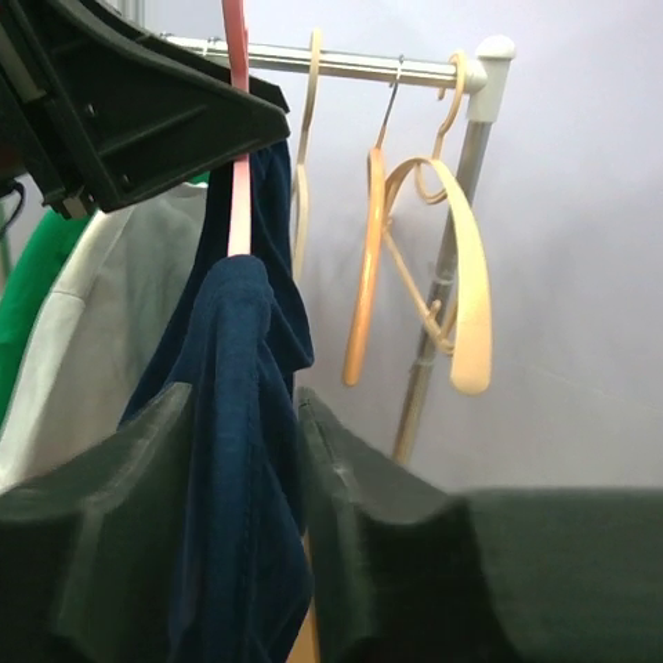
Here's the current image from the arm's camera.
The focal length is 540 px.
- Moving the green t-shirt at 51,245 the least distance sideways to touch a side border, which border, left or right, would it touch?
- Left.
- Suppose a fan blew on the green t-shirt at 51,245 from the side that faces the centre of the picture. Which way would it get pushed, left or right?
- Left.
